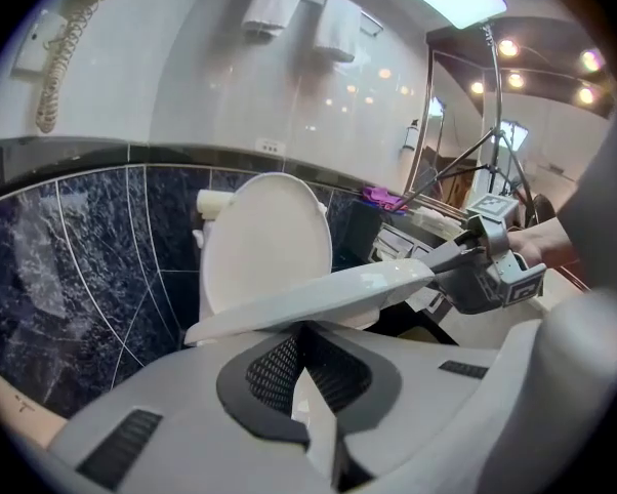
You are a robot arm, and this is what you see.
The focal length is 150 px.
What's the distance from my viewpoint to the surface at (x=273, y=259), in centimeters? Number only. 39.9
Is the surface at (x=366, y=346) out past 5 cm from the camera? Yes
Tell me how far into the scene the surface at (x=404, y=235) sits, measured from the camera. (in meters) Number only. 0.474
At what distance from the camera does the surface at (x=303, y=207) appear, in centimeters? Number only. 39.7
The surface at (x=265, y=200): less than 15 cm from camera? No
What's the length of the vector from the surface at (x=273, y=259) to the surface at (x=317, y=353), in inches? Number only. 12.8
